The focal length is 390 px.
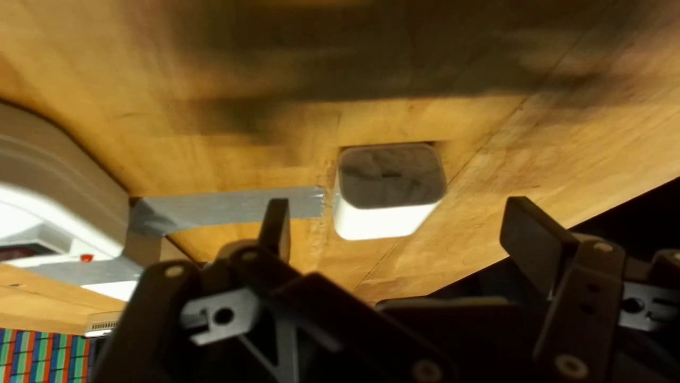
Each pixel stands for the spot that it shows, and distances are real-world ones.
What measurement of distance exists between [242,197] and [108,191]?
0.198 ft

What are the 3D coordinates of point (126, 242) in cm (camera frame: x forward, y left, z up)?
(18.5, 10.2, -2.3)

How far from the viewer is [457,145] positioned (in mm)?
171

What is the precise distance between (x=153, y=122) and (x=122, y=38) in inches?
1.51

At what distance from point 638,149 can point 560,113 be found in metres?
0.075

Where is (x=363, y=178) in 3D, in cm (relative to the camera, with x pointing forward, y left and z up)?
(15.7, -0.9, 0.6)

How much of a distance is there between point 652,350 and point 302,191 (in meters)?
0.148

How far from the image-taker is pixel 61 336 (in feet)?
2.809

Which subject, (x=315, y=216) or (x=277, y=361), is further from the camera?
(x=315, y=216)

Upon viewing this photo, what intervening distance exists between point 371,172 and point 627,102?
103 millimetres

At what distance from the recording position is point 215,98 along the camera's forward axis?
123 millimetres

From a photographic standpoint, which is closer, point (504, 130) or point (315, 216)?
point (504, 130)

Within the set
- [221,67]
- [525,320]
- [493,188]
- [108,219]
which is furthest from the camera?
[493,188]

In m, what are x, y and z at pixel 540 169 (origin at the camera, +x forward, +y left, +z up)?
(0.207, -0.105, 0.012)

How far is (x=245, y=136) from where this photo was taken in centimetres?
14.6

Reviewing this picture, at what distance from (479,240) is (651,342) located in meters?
0.236

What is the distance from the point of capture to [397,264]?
407mm

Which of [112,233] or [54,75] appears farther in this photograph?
[112,233]

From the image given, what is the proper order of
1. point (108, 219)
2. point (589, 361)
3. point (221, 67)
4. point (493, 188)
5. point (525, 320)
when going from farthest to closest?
point (493, 188) → point (108, 219) → point (221, 67) → point (525, 320) → point (589, 361)

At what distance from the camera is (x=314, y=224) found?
25.4cm

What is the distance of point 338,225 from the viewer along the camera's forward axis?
17.8 centimetres

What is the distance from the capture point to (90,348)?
84.6 cm

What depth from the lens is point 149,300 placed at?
89mm
